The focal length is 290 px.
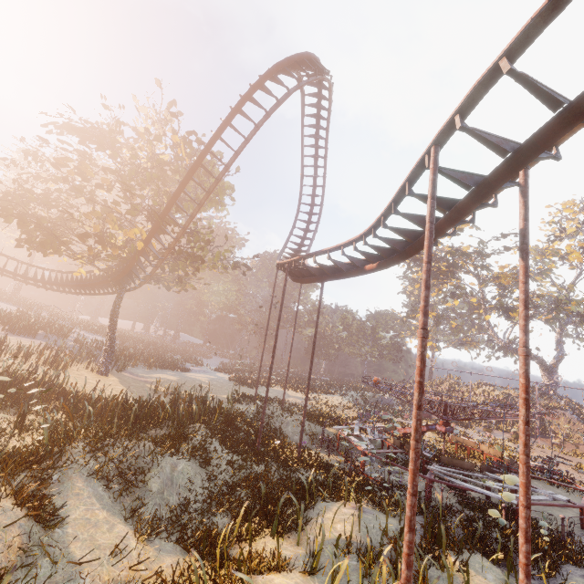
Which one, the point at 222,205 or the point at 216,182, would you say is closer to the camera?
the point at 216,182

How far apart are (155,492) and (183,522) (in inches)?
46.4

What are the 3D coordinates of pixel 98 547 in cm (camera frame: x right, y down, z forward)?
(-416, 550, 627)

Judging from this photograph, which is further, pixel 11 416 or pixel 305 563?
pixel 11 416

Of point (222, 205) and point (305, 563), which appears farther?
point (222, 205)

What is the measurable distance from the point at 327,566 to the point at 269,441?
358 inches

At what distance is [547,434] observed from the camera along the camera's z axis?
3356cm

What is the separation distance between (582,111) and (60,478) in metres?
13.1

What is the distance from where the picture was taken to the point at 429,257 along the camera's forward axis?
18.3 ft

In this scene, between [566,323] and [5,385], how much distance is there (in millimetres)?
61492

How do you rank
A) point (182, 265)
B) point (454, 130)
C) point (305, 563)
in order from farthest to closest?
point (182, 265), point (305, 563), point (454, 130)

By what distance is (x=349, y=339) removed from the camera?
260ft

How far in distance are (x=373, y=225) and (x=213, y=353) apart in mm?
75727

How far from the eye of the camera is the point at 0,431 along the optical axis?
954 cm

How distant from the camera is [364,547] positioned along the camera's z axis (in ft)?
27.7

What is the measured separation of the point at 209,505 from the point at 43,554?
173 inches

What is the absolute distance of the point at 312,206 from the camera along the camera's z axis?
2756cm

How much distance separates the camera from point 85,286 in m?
25.7

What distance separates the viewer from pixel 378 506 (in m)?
11.2

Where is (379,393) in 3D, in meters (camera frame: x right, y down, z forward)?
(13.13, 15.33, 44.00)

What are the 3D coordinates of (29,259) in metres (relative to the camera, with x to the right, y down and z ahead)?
(-40.21, -4.96, 44.75)

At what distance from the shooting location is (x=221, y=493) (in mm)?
9602

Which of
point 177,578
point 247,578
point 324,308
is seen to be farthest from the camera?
point 324,308
